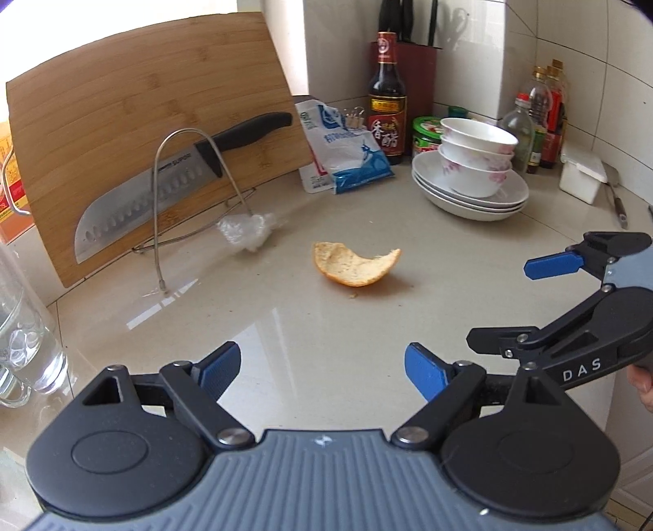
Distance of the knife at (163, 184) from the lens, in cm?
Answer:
27.6 centimeters
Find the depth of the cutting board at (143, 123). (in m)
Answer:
0.252 meters
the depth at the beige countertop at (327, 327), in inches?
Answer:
10.3 inches
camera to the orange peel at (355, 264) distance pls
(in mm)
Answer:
309 millimeters
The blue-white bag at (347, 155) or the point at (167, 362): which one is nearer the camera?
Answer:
the point at (167, 362)
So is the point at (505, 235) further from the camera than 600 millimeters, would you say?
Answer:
no
